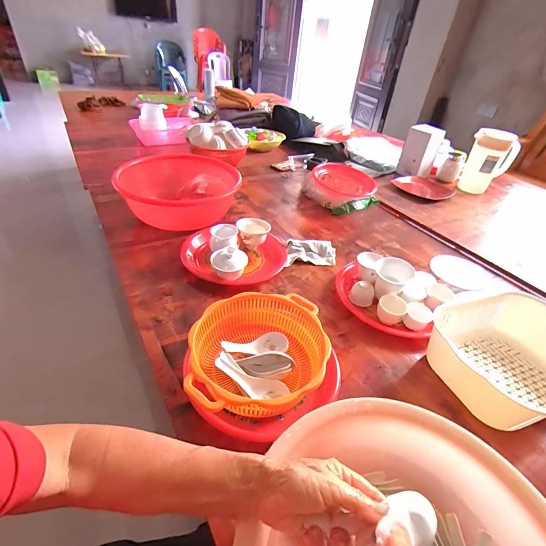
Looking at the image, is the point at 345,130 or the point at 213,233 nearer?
the point at 213,233

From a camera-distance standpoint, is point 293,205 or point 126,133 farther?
point 126,133

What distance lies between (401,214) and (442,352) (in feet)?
2.222

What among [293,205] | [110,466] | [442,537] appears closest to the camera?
[110,466]

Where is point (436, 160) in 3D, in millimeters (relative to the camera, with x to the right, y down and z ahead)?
(741, -509, 1422)

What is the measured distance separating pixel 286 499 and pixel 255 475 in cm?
3.4

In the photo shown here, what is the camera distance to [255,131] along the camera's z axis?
1560 mm

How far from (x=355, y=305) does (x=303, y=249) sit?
0.711 feet

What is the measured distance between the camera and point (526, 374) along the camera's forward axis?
0.598 metres

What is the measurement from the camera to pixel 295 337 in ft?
1.946

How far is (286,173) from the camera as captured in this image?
1.358 meters

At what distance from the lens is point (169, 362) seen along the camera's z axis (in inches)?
21.56

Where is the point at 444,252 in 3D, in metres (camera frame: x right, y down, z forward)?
(0.515, -0.062, 0.942)

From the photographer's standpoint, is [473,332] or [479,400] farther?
[473,332]

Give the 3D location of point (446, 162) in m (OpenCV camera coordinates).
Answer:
(0.773, -0.491, 1.400)

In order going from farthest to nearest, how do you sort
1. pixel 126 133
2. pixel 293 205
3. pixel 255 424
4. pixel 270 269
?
pixel 126 133 > pixel 293 205 > pixel 270 269 > pixel 255 424

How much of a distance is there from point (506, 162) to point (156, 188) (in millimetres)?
1381

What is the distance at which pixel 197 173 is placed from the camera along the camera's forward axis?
1131mm

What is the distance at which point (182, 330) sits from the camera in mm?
607

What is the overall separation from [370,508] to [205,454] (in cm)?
15.6

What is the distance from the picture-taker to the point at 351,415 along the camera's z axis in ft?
1.293

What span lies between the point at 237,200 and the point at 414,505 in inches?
38.19

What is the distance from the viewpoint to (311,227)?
3.250 feet
